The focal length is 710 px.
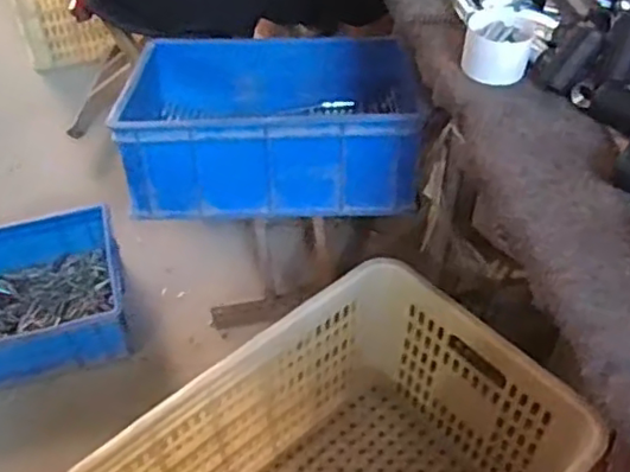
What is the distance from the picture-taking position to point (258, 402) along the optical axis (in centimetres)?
93.6

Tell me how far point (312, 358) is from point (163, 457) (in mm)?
242

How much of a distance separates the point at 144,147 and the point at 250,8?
2.118 feet

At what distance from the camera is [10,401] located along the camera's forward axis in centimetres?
111.1

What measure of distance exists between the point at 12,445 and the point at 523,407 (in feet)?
2.61

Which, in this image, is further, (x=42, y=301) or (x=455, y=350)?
(x=42, y=301)

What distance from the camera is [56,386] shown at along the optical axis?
114.1 centimetres

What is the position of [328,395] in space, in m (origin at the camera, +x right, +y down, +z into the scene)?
(0.020, 0.246, 1.095)

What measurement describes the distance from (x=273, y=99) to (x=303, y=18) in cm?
44.3

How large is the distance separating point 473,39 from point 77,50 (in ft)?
4.24

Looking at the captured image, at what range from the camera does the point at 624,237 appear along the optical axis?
58.4 centimetres

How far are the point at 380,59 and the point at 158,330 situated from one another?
587mm

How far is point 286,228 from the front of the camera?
4.561 feet

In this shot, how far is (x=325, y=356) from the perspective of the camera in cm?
99.7

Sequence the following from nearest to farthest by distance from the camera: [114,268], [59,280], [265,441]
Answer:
[265,441], [114,268], [59,280]

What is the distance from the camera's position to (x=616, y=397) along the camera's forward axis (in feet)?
1.63

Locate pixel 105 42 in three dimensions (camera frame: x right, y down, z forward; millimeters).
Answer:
(-528, -488, 1760)

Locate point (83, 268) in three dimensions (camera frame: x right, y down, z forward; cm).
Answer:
(-41.4, 5.8, 125.2)

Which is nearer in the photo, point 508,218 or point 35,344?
point 508,218

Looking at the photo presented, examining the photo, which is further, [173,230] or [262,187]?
[173,230]

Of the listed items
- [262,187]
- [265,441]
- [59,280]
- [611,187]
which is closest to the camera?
[611,187]

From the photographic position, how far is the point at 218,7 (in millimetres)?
1394

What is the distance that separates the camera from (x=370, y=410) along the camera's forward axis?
3.660ft
